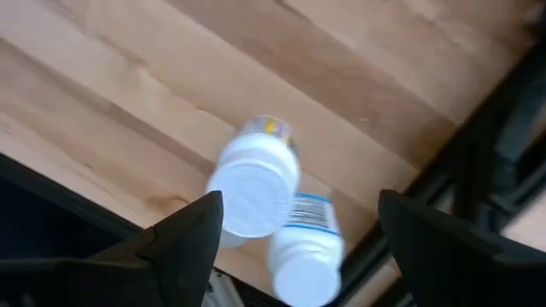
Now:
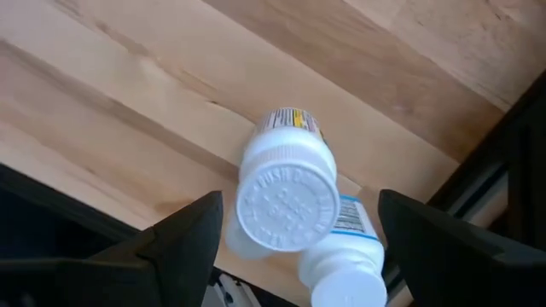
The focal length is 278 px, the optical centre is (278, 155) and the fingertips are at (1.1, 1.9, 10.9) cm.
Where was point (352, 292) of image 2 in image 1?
[308, 276]
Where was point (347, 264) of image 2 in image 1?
[305, 253]
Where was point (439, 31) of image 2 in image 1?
[401, 56]
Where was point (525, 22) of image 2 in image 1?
[474, 49]
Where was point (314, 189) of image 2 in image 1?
[271, 185]
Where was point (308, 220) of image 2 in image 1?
[266, 211]
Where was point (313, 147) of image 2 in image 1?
[276, 151]
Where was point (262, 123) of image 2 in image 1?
[242, 128]
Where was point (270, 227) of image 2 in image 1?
[235, 216]
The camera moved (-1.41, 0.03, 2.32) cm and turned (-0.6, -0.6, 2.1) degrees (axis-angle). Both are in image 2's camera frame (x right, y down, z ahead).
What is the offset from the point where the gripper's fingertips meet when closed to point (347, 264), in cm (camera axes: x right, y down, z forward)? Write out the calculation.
Same point in image 1: (305, 253)
Lens distortion: small
Without the rotation = (305, 253) rotated by (0.6, 0.6, -2.1) degrees = (311, 249)
Parallax in x = 311 - 347 = -36 px
Pixels from centre = 311 - 278 = 33 px
Depth = (focal length × move right - pixels from centre × move ahead) / parallax = (278 × (-1.41) - 33 × 2.32) / (-36) = (-391.98 - 76.56) / (-36) = -468.54 / (-36) = 13.0 cm
Right of the camera = (x - centre x) × depth / focal length = (347 - 278) × 13.0 / 278 = 3.2 cm
Down from the camera = (y - centre y) × depth / focal length = (264 - 155) × 13.0 / 278 = 5.1 cm
Offset = (right, down, depth) - fingertips = (3.2, 5.1, 13.0) - (1.1, 1.9, 10.9) = (2.1, 3.2, 2.1) cm
If I closed now, would that point be between the fingertips? no
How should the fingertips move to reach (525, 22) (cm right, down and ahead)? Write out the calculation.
Same point in image 1: (474, 49)
Lens distortion: small
Without the rotation = (474, 49) rotated by (0.6, 0.6, -2.1) degrees = (475, 38)
Parallax in x = 475 - 525 = -50 px
Pixels from centre = 475 - 278 = 197 px
Depth = (focal length × move right - pixels from centre × move ahead) / parallax = (278 × (-1.41) - 197 × 2.32) / (-50) = (-391.98 - 457.04) / (-50) = -849.02 / (-50) = 17.0 cm
Right of the camera ≈ 15.3 cm
Down from the camera ≈ -8.2 cm
Offset = (right, down, depth) - fingertips = (15.3, -8.2, 17.0) - (1.1, 1.9, 10.9) = (14.2, -10.1, 6.1) cm
If I closed now, would that point be between the fingertips? no
